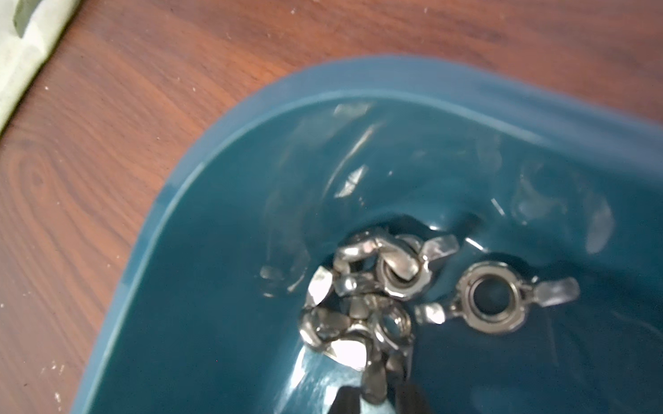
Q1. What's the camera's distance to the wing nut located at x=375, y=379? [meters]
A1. 0.09

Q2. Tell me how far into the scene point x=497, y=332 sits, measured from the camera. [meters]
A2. 0.08

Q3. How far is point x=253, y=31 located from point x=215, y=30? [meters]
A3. 0.03

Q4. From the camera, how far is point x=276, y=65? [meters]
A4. 0.15

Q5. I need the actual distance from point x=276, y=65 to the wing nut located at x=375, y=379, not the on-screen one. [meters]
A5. 0.13

